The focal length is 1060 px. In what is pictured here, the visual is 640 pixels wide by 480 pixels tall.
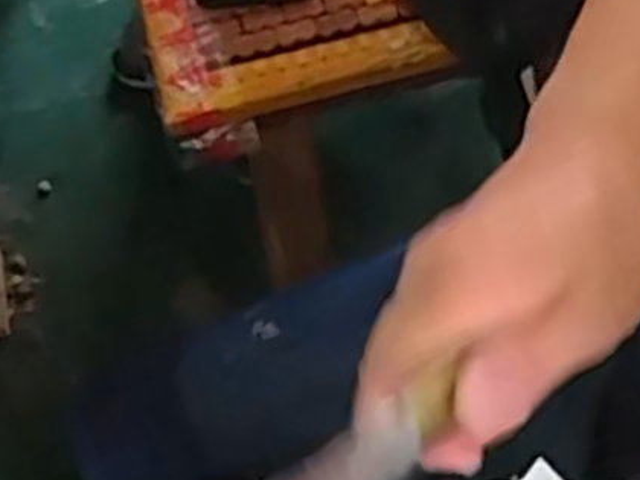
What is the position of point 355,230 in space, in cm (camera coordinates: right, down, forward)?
(3.7, -0.9, 108.1)

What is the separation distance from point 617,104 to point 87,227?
0.926 meters

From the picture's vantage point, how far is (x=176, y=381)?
0.586 metres

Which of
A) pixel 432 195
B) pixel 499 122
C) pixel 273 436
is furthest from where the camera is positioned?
pixel 432 195

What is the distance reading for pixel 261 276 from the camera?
1.170 meters

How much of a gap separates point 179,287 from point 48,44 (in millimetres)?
376

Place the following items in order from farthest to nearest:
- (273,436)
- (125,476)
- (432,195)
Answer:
(432,195) → (125,476) → (273,436)

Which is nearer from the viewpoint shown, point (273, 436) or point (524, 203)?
point (524, 203)

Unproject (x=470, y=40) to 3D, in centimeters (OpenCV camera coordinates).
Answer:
(9.6, -12.6, 67.2)

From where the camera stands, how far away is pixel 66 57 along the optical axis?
1.337m

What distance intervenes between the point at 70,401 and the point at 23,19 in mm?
503

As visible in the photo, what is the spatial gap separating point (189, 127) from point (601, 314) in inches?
16.49

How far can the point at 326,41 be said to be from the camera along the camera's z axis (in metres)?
0.709

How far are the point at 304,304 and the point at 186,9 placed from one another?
0.265 m

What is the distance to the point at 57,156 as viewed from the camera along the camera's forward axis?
4.145 ft

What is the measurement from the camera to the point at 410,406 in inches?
12.50

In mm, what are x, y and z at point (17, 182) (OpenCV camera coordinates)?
(-339, -64, 1254)

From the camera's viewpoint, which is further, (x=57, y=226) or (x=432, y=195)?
(x=57, y=226)

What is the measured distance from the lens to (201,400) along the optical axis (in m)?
0.564

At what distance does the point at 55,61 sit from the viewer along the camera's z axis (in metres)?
1.332

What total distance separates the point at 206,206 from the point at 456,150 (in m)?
0.296

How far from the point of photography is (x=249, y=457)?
52.9 cm

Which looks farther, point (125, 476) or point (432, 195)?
point (432, 195)
